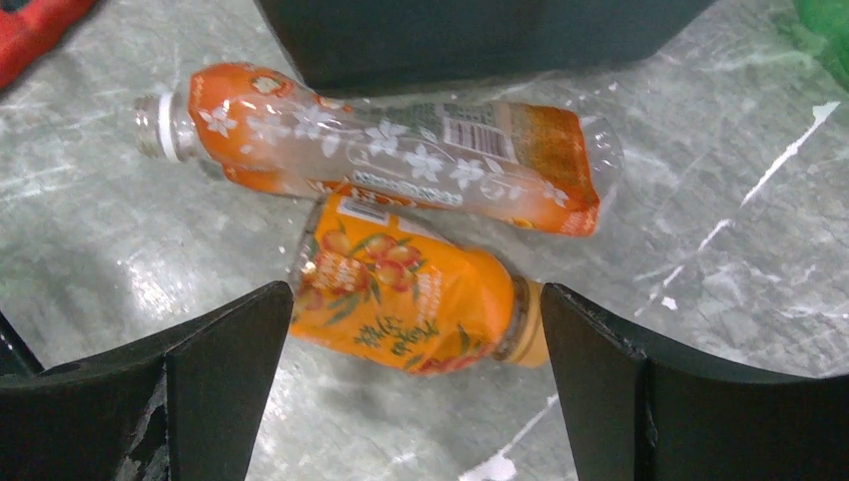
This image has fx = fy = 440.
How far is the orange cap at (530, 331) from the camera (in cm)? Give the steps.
Physical size: about 3.7 cm
Edge pixels: (524, 365), (539, 284)
Size in the image = sqrt((539 - 524)^2 + (365 - 284)^2) = 82 px
Distance from the camera = focal length * physical size / size in the image = 440 * 3.7 / 82 = 19.9 cm
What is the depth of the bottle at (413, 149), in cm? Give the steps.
Physical size: about 20.7 cm
Edge pixels: (136, 110), (618, 179)
Size in the image = sqrt((618 - 136)^2 + (179 - 110)^2) = 487 px
Distance from the camera = focal length * physical size / size in the image = 440 * 20.7 / 487 = 18.7 cm
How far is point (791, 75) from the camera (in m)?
0.269
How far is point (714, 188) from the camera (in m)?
0.250
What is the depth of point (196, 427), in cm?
9.2
